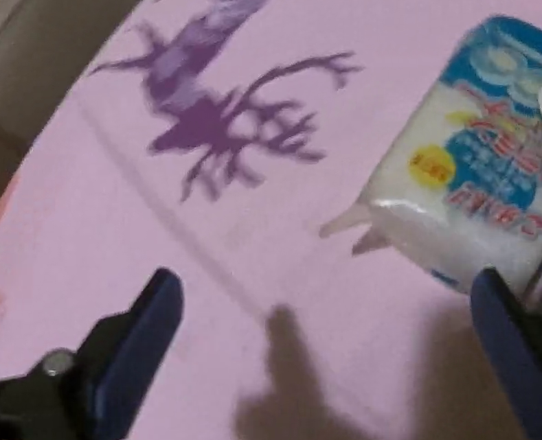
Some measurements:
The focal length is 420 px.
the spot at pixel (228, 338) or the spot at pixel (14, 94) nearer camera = The spot at pixel (228, 338)
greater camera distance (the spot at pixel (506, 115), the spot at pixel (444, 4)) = The spot at pixel (444, 4)
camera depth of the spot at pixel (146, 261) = 21.0 cm
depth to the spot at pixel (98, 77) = 30.9 cm
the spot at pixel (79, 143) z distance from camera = 28.2 cm
